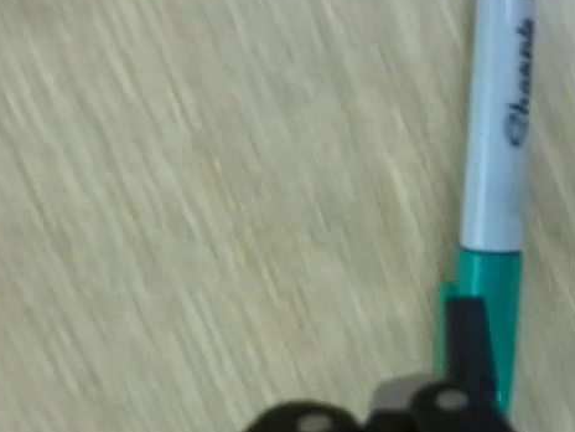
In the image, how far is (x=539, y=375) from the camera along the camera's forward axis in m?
0.186

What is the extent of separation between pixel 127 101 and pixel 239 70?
2.2 cm

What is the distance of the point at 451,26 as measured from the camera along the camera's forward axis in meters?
0.178

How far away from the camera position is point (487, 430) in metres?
0.115

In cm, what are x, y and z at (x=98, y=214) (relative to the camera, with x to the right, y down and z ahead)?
(-3.5, 0.0, 18.2)

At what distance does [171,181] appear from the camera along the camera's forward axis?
18.1cm

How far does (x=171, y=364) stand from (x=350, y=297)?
3.8cm

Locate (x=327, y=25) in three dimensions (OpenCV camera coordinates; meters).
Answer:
(0.008, -0.037, 0.178)

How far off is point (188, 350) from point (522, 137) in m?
0.078

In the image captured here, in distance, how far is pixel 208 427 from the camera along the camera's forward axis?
0.612ft

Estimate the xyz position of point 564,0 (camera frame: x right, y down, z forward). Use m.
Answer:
(0.055, -0.043, 0.177)

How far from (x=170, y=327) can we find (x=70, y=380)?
0.071 ft

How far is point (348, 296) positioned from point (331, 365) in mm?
15

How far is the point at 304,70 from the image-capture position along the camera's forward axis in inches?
7.04

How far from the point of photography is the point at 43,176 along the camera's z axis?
0.181 metres

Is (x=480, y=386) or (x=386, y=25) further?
(x=386, y=25)

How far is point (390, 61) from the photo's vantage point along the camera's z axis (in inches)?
7.04

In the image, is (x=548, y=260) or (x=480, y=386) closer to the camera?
(x=480, y=386)

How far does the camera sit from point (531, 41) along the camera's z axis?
0.173 meters
